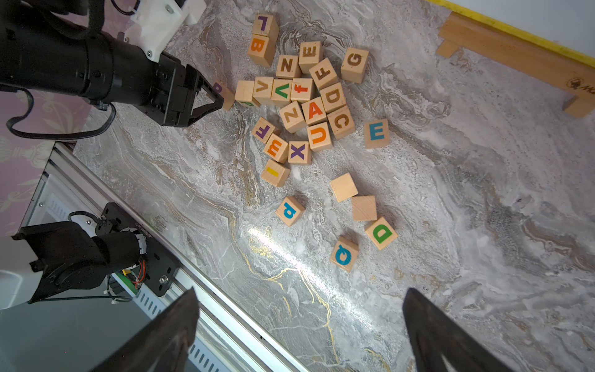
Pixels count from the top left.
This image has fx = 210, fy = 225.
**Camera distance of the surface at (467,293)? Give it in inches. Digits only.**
10.4

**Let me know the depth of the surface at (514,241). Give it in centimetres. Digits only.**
25.4

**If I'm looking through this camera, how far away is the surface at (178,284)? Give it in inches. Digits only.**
14.8

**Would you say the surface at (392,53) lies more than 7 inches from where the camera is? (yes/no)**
Yes

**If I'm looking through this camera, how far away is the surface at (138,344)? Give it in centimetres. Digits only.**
6.5

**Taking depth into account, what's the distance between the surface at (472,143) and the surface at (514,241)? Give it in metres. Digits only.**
0.122

